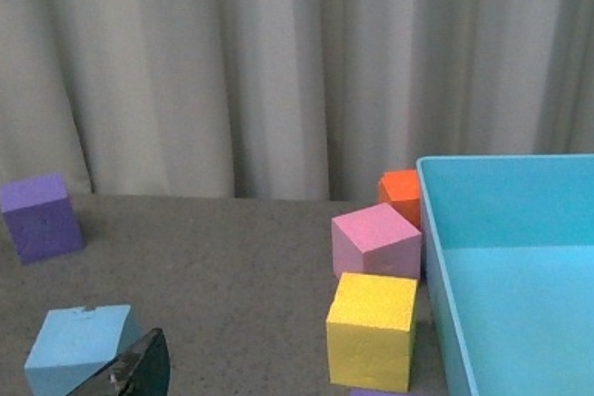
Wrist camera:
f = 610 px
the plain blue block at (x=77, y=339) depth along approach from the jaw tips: 24 cm
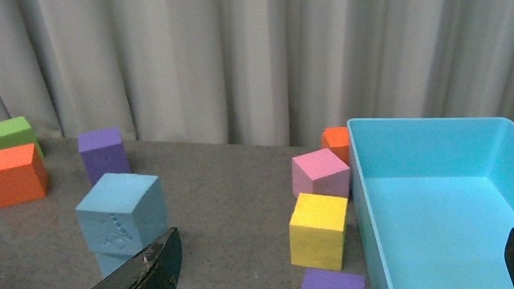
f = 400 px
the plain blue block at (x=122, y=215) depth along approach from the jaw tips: 21 cm
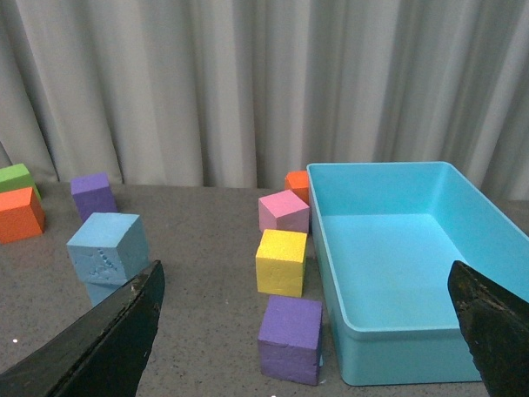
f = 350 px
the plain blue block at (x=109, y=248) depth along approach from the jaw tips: 21 cm
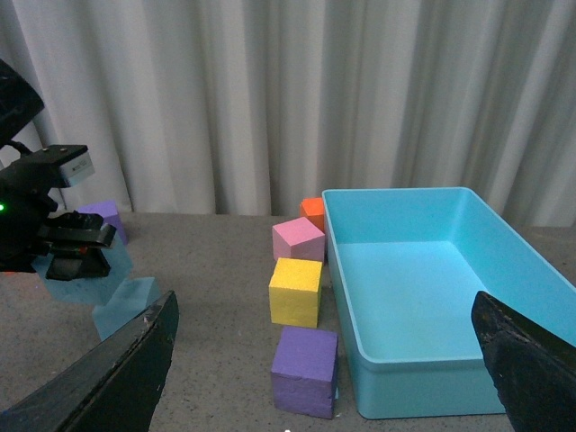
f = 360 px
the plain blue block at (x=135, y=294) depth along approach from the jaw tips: 24 cm
